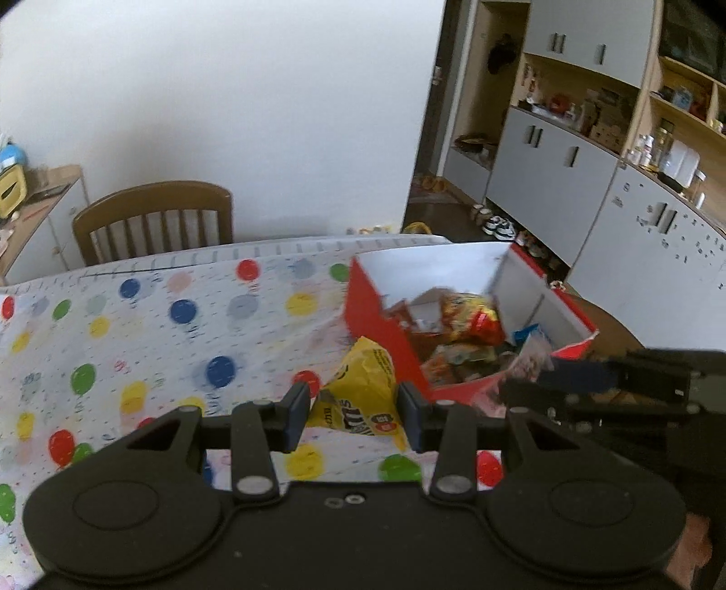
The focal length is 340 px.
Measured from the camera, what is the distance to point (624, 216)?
1.373m

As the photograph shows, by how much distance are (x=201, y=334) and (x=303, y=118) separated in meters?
0.904

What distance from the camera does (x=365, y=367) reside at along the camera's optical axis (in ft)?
0.448

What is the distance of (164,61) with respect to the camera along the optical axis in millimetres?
700

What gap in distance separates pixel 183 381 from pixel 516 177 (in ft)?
8.024

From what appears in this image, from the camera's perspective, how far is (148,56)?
66.6 cm

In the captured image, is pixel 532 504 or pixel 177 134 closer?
pixel 532 504

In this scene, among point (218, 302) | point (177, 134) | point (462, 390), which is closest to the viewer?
point (462, 390)

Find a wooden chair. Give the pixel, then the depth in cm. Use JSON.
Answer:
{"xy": [154, 218], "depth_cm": 76.0}

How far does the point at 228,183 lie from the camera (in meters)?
1.083

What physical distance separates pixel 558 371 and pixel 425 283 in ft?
1.088

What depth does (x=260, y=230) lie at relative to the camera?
126.1 cm

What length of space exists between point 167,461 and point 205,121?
3.773 feet

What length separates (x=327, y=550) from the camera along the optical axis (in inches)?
1.75

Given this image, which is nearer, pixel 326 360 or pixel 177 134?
pixel 326 360

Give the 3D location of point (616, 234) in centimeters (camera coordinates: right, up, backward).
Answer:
(145.6, 41.9, -144.7)

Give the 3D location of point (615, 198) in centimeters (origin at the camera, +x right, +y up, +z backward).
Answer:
(144.4, 61.7, -140.3)

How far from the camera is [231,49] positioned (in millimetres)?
763

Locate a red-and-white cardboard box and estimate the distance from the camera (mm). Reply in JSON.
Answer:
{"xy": [371, 312], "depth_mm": 380}
